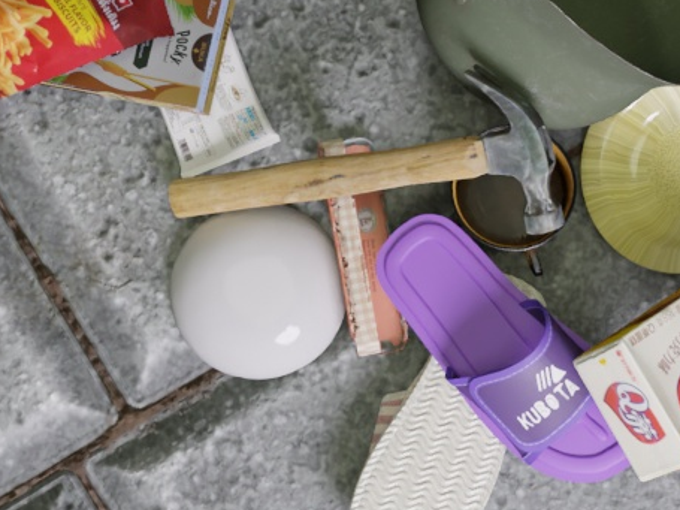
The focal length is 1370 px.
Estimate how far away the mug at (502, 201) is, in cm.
113.7
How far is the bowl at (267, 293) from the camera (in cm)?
114.3
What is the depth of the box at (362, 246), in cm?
114.7
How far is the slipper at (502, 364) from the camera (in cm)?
108.1
